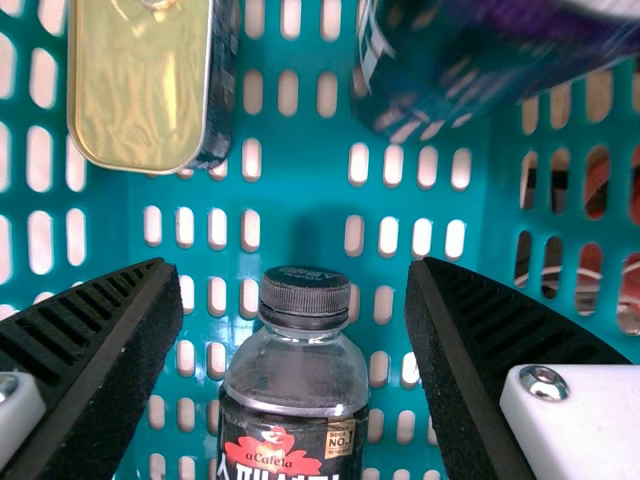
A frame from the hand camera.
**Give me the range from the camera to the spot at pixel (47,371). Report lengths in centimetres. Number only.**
7

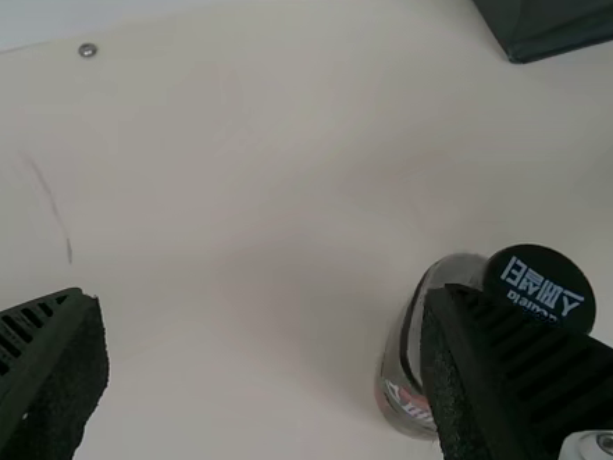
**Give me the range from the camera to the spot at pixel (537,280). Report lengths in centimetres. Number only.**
18

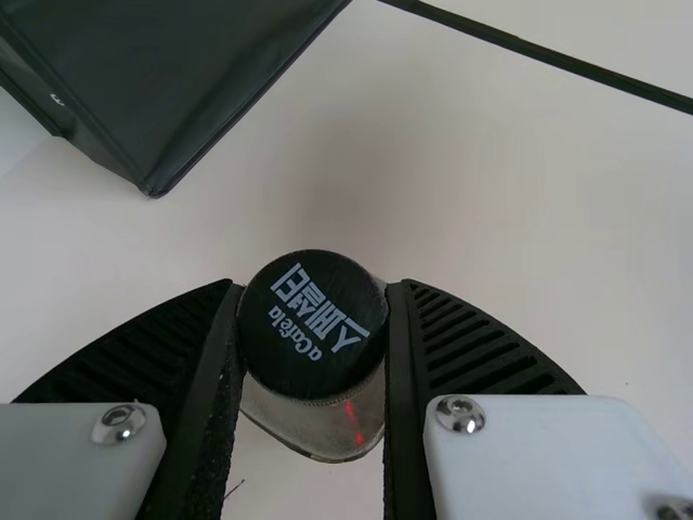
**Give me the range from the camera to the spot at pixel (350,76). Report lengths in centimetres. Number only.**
36

